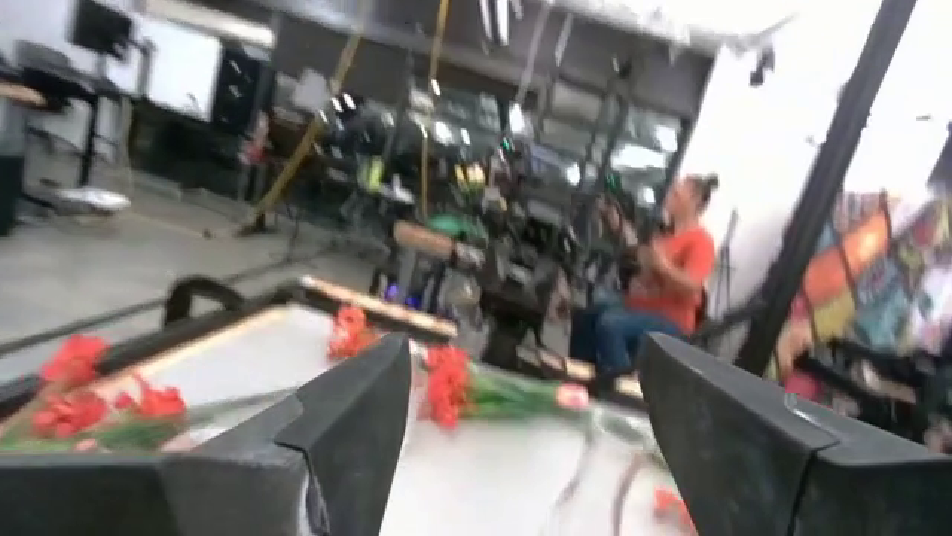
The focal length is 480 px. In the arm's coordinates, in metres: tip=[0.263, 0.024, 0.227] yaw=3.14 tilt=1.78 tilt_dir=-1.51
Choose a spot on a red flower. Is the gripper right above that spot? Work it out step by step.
Red flower: pixel (70, 367)
Where the gripper would land: below the picture
Offset right in the picture ≈ -0.292 m
Offset up in the picture ≈ 0.257 m
Picture right, in the arm's axes = (cos(yaw), sin(yaw)) = (cos(3.14), sin(3.14)) = (-1.000, 0.002)
Picture up, in the arm's axes = (-sin(yaw), cos(yaw)) = (-0.002, -1.000)
Move = offset right · picture right + offset up · picture up = -0.292 · (-1.000, 0.002) + 0.257 · (-0.002, -1.000) = (0.291, -0.258) m
Goal = tip + move = (0.263, 0.024) + (0.291, -0.258) = (0.554, -0.234) m
Distance to move = √(0.291² + (-0.258)²) = 0.389 m
Lined up (within 0.02 m)? 0.389 ≥ 0.02, so no
